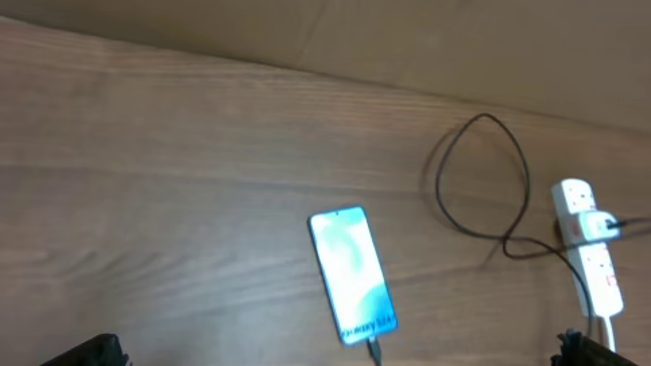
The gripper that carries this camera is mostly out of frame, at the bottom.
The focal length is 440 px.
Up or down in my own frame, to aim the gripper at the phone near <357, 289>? down
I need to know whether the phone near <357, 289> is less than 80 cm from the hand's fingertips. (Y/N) Y
